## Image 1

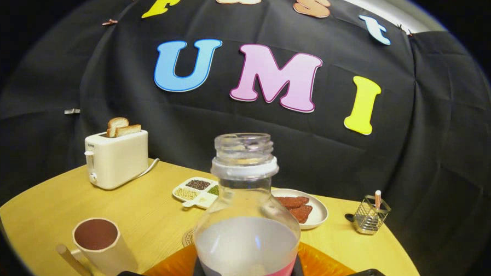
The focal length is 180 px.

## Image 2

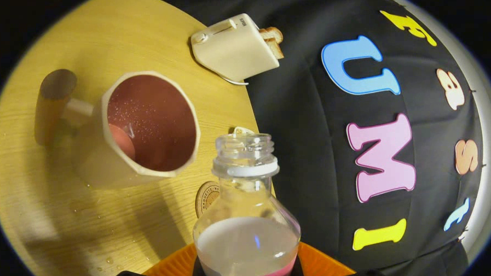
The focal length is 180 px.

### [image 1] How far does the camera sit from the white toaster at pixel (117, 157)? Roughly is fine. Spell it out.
Forty-two centimetres

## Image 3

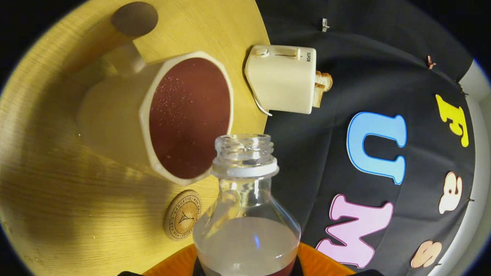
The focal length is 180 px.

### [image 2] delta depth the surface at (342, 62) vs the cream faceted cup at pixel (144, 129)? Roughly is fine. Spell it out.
Forty-three centimetres

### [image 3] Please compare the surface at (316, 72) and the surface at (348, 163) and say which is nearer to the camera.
The surface at (316, 72)

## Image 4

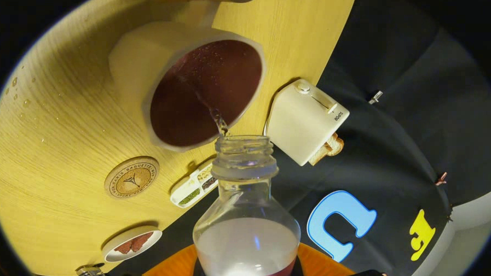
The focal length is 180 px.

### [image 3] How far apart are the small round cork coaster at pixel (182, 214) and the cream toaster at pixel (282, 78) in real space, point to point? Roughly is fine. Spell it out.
Thirty-six centimetres

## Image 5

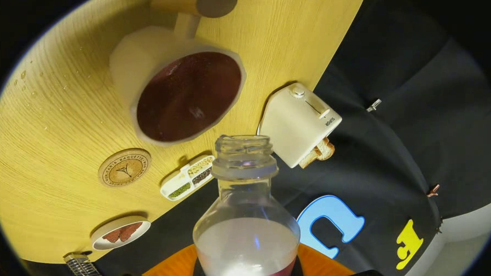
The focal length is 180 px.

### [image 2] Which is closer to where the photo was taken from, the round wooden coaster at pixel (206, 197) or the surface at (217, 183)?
The round wooden coaster at pixel (206, 197)

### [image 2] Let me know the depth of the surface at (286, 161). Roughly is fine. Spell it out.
Sixty-seven centimetres

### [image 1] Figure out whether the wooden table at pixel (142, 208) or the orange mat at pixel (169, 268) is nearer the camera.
The orange mat

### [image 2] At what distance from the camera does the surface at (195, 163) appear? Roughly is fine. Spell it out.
Twenty-seven centimetres

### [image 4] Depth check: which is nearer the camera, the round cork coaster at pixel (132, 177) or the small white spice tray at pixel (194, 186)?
The round cork coaster

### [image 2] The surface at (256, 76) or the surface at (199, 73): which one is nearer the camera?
The surface at (199, 73)

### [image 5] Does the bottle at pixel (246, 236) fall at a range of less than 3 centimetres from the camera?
No

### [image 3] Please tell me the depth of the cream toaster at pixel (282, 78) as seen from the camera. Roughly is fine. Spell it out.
Thirty-seven centimetres

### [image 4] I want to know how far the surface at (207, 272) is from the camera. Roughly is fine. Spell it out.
Seven centimetres

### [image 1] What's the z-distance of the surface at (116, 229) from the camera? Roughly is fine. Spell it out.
Fifteen centimetres

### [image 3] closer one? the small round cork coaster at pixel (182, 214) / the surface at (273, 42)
The small round cork coaster at pixel (182, 214)

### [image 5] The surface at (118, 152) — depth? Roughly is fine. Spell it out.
Twenty centimetres

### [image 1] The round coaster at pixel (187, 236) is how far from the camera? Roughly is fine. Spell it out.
Twenty-seven centimetres

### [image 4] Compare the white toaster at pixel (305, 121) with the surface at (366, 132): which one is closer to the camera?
The white toaster at pixel (305, 121)

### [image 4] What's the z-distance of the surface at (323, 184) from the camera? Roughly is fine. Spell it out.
Sixty-six centimetres

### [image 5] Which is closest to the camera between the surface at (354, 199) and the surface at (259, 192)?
The surface at (259, 192)

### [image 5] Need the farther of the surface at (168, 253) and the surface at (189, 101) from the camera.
The surface at (168, 253)

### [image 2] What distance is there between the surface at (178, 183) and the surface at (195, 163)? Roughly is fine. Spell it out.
Six centimetres

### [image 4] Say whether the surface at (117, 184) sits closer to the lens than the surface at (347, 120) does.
Yes

